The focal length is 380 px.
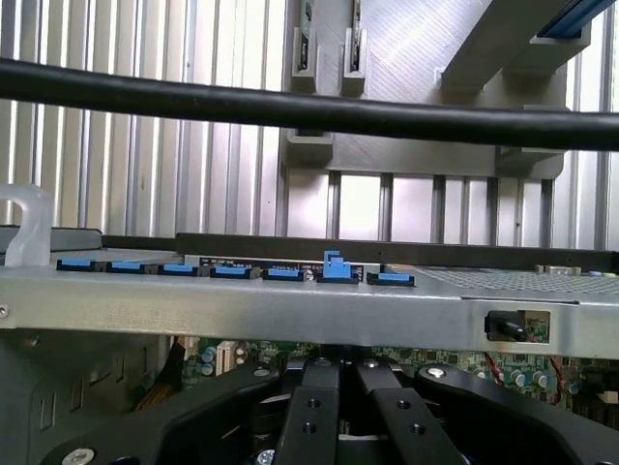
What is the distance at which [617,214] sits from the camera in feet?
0.919

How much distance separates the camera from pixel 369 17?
28.3 centimetres

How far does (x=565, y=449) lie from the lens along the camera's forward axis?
0.073 metres

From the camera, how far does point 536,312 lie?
117 millimetres

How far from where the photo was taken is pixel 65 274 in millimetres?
135

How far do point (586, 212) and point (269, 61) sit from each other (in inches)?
10.46

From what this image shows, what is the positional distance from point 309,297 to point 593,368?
0.822ft

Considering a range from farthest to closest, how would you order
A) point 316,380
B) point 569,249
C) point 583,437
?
1. point 569,249
2. point 316,380
3. point 583,437

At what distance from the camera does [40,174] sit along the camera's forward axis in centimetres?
30.2

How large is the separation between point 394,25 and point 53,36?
0.270 metres

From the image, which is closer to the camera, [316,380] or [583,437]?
[583,437]

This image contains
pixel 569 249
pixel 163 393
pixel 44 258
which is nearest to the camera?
pixel 44 258

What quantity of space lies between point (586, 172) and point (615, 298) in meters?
0.201

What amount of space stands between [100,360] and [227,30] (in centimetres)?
25.0

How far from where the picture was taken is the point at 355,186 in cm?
29.0

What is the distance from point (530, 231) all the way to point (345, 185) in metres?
0.143

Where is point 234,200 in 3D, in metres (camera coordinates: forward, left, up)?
(0.294, 0.057, 0.028)

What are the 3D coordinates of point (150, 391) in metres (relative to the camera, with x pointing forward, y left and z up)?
(0.209, 0.088, -0.086)

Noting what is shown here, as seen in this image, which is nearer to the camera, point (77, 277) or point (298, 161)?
point (77, 277)

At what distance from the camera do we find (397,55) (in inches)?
11.11

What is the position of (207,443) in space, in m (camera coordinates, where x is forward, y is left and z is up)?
(0.092, 0.025, -0.050)

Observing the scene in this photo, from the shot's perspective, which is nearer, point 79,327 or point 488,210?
point 79,327

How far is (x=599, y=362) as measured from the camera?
0.848ft
